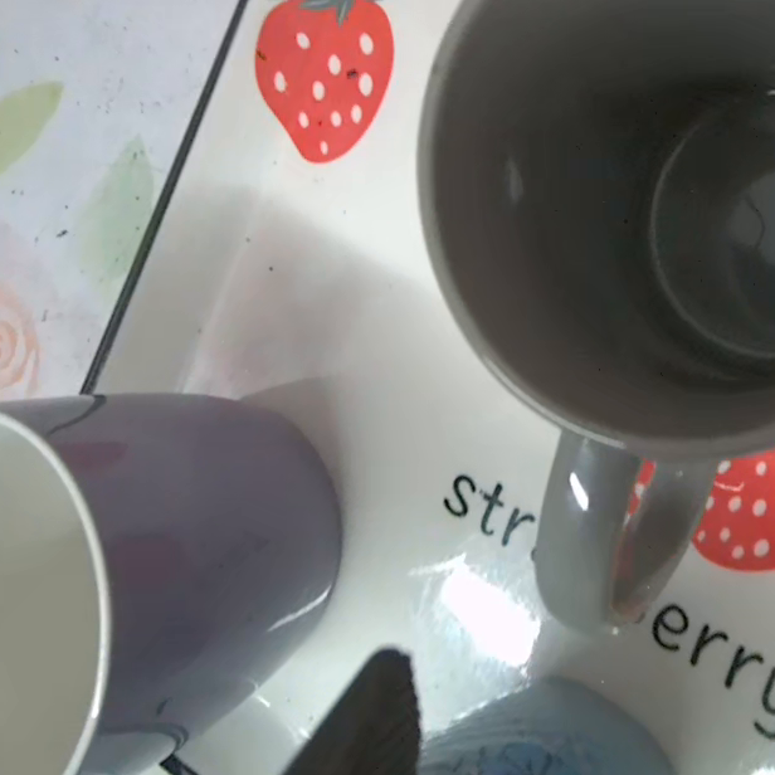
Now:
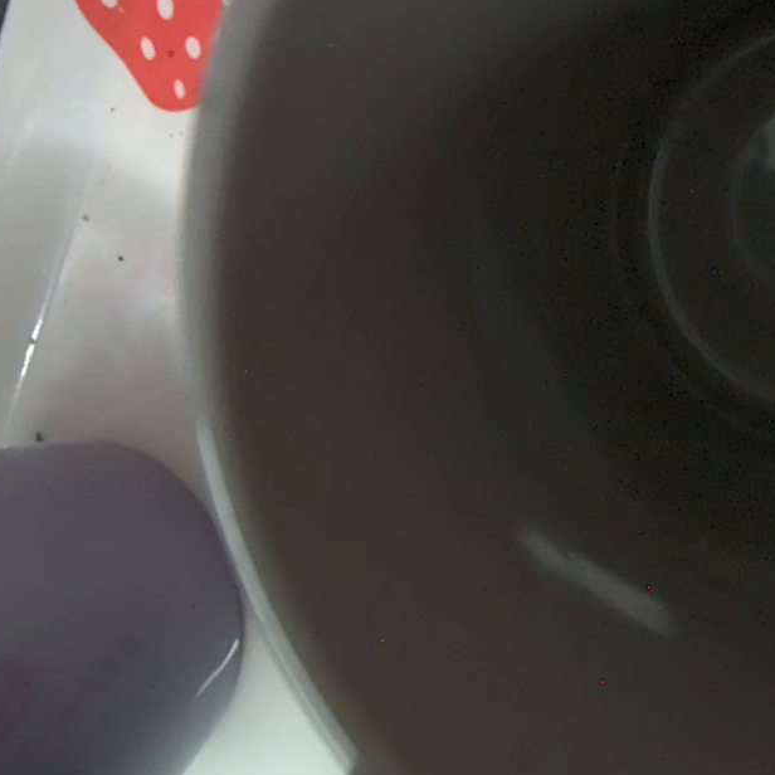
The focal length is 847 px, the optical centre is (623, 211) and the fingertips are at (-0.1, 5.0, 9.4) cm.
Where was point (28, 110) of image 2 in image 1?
[217, 163]
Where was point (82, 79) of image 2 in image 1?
[256, 142]
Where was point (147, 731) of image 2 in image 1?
[256, 620]
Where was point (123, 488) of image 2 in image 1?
[269, 431]
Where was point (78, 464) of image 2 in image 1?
[233, 413]
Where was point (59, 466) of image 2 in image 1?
[219, 411]
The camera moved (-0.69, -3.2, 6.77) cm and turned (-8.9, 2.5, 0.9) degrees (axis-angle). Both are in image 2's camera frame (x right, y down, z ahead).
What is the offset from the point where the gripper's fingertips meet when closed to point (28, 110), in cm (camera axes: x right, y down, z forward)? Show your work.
Same point in image 1: (217, 163)
Lens distortion: small
Without the rotation = (217, 163) rotated by (8.9, -2.5, -0.9) degrees = (160, 33)
Disparity in x = 160 − 28 = 132 px
Pixels from centre = 160 − 623 = -463 px
Depth = (focal length × move right − pixels from centre × move ahead) / disparity = (847 × (-0.69) − (-463) × 6.77) / 132 = (-584.43 − (-3134.51)) / 132 = 2550.08 / 132 = 19.3 cm
Right of the camera = (x − centre x) × depth / focal length = (28 − 623) × 19.3 / 847 = -13.6 cm
Down from the camera = (y − centre y) × depth / focal length = (110 − 211) × 19.3 / 847 = -2.3 cm
Offset = (right, down, depth) − fingertips = (-13.6, -2.3, 19.3) − (-0.1, 5.0, 9.4) = (-13.5, -7.3, 9.9) cm
Between the fingers? no
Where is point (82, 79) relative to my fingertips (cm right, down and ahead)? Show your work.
Same point in image 1: (256, 142)
Lens distortion: small
Without the rotation = (256, 142) rotated by (8.9, -2.5, -0.9) degrees = (199, 10)
Disparity in x = 199 − 82 = 117 px
Pixels from centre = 199 − 623 = -424 px
Depth = (focal length × move right − pixels from centre × move ahead) / disparity = (847 × (-0.69) − (-424) × 6.77) / 117 = (-584.43 − (-2870.48)) / 117 = 2286.05 / 117 = 19.5 cm
Right of the camera ≈ -12.4 cm
Down from the camera ≈ -2.9 cm
Offset = (right, down, depth) − fingertips = (-12.4, -2.9, 19.5) − (-0.1, 5.0, 9.4) = (-12.3, -7.9, 10.1) cm
Between the fingers? no
